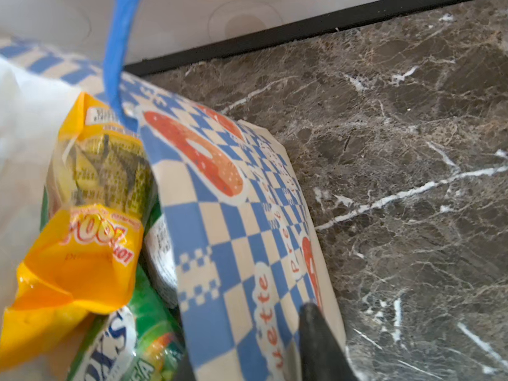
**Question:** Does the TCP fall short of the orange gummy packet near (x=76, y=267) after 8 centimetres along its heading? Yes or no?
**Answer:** no

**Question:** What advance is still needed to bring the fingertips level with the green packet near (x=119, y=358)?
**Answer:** 39 millimetres

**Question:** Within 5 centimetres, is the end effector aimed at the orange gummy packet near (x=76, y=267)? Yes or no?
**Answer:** no

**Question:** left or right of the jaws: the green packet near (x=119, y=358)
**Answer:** left

